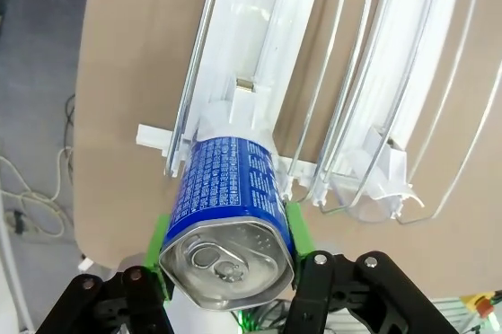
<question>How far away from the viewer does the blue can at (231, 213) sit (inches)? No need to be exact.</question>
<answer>4</answer>
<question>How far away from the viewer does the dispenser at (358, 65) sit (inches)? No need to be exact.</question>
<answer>9</answer>
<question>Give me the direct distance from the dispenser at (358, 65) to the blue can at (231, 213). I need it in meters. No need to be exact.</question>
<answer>0.17</answer>
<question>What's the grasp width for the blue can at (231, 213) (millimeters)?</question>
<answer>45</answer>
